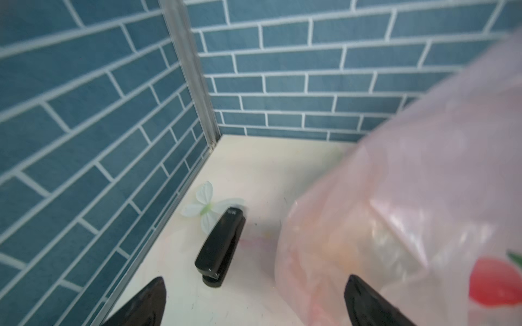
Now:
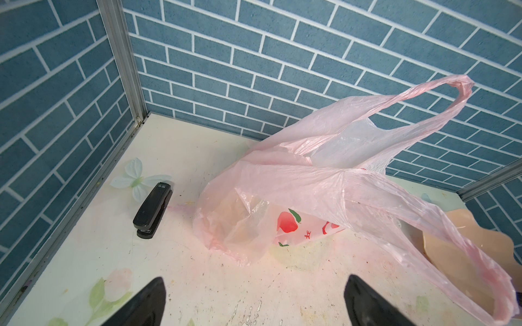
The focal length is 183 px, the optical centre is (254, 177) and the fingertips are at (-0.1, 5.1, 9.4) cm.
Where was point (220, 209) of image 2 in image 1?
[329, 252]
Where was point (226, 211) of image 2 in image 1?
[346, 255]
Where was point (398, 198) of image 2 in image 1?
out of view
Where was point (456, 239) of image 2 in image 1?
out of view
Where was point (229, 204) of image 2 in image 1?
[353, 240]
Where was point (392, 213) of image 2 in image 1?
out of view
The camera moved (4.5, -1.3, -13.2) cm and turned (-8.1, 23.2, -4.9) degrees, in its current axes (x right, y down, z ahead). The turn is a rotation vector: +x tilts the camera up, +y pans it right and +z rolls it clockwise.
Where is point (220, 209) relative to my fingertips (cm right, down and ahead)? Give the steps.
Same point in image 1: (329, 252)
Lens distortion: small
Without the rotation = (329, 252) rotated by (8.1, -23.2, 4.9) degrees = (245, 222)
Disparity in x = 245 - 220 = 25 px
Pixels from centre = 245 - 254 = -9 px
Depth = (focal length * move right - pixels from centre * move ahead) / disparity = (183 * 4.5 - (-9) * (-13.2)) / 25 = (823.5 - 118.8) / 25 = 704.7 / 25 = 28.2 cm
Right of the camera ≈ -5.2 cm
Down from the camera ≈ 4.6 cm
From the fingertips = (right, down, depth) - fingertips = (-5.2, 4.6, 28.2) - (-0.1, 5.1, 9.4) = (-5.1, -0.5, 18.8) cm
Would the fingertips close on that exact spot? no
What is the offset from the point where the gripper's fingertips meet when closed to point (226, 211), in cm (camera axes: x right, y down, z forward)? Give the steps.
Same point in image 1: (346, 255)
Lens distortion: small
Without the rotation = (346, 255) rotated by (8.1, -23.2, 4.9) degrees = (258, 223)
Disparity in x = 258 - 226 = 32 px
Pixels from centre = 258 - 254 = 4 px
Depth = (focal length * move right - pixels from centre * move ahead) / disparity = (183 * 4.5 - 4 * (-13.2)) / 32 = (823.5 - (-52.8)) / 32 = 876.3 / 32 = 27.4 cm
Right of the camera ≈ -4.2 cm
Down from the camera ≈ 4.6 cm
From the fingertips = (right, down, depth) - fingertips = (-4.2, 4.6, 27.4) - (-0.1, 5.1, 9.4) = (-4.1, -0.5, 18.0) cm
Would the fingertips close on that exact spot? no
